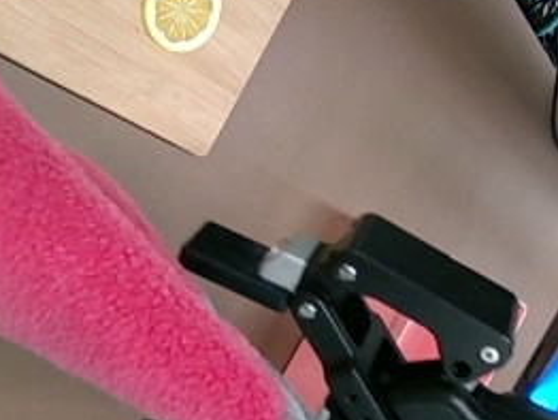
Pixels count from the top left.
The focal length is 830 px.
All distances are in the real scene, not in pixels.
Q1. Straight-line distance, pixel (154, 165) to pixel (403, 412)?
A1. 38.3 cm

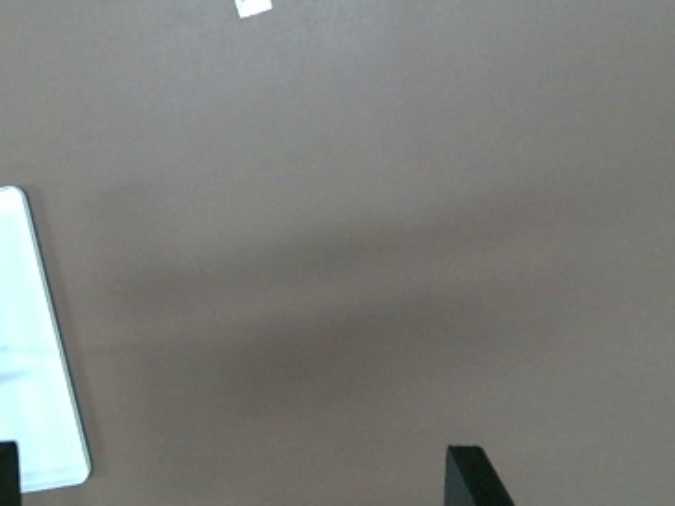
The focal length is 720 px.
Q2. Straight-line distance, pixel (47, 56) to pixel (363, 406)?
A2. 35.1 cm

